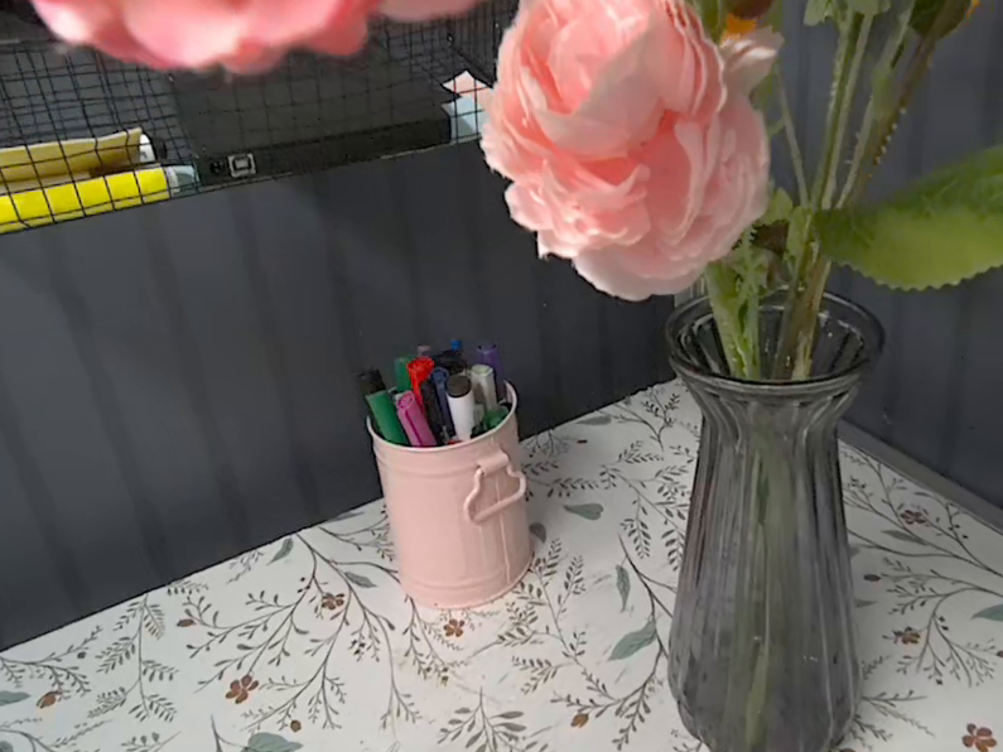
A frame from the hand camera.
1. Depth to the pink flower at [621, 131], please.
Looks like 19.4 cm.
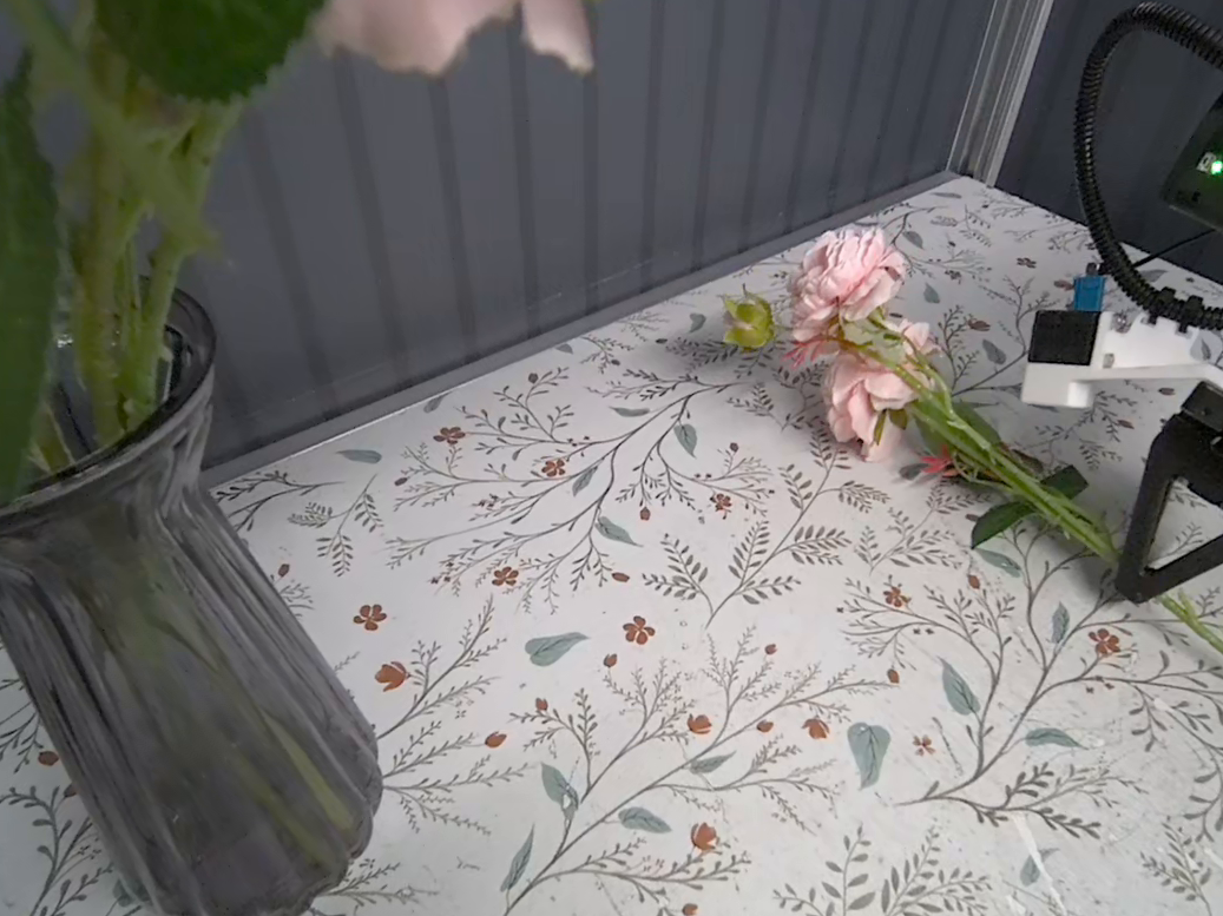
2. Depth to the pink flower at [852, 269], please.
Looks like 46.5 cm.
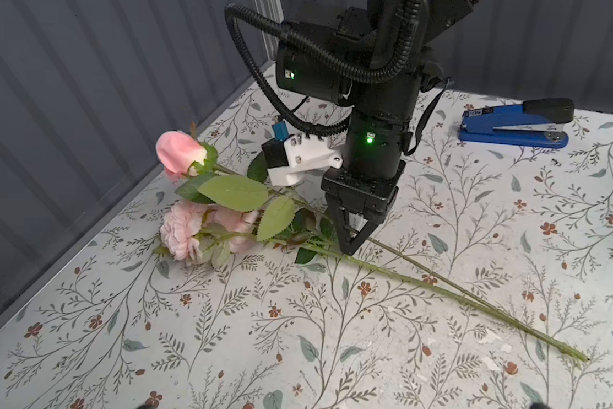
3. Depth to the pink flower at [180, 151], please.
Looks like 39.2 cm.
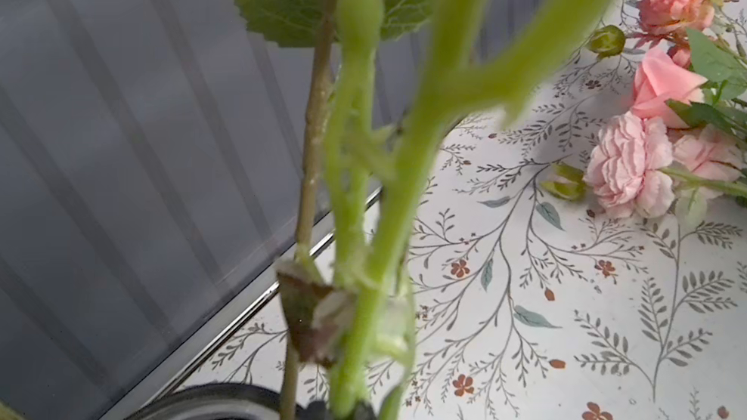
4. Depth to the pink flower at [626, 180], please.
Looks like 36.3 cm.
